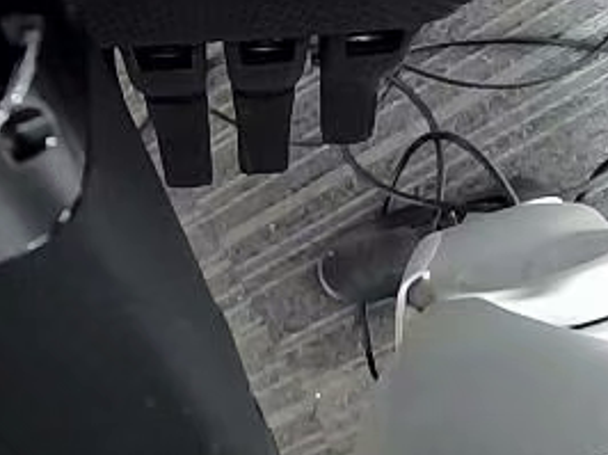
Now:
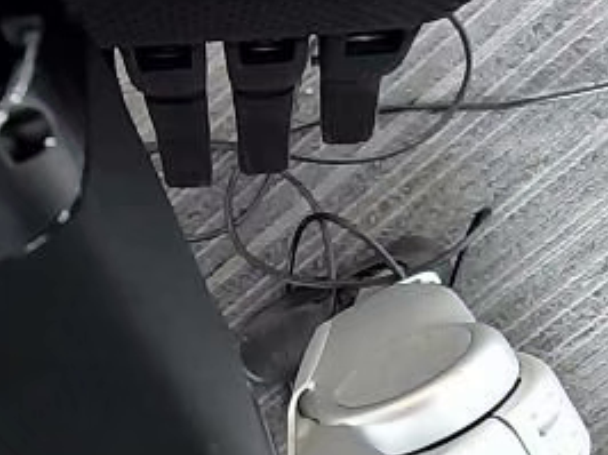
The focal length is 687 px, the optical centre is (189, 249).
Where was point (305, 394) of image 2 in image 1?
[416, 283]
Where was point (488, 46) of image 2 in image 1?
out of view
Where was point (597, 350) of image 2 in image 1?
out of view
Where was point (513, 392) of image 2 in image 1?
out of view
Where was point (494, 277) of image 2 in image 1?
hidden
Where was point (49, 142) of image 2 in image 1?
on the gripper
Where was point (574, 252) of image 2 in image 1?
out of view
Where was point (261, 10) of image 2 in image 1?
on the gripper
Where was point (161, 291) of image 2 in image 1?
on the gripper
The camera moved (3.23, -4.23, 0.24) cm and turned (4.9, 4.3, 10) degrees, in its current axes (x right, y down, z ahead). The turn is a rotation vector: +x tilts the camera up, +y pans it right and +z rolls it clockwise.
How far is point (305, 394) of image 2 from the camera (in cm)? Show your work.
Match in image 1: (416, 283)
Lens distortion: small
With the camera's turn undone = (416, 283) rotated by (-4.9, -4.3, -10) degrees = (369, 306)
Parallax in y = 306 - 394 = -88 px
Pixels from centre = 306 - 249 = 57 px
Depth = (focal length * move down - pixels from centre * move ahead) / parallax = (687 * (-4.23) - 57 * 0.24) / (-88) = (-2906.01 - 13.68) / (-88) = -2919.69 / (-88) = 33.2 cm
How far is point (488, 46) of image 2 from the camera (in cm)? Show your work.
Match in image 1: out of view, so can't triangulate
Estimated depth ≈ 57.2 cm
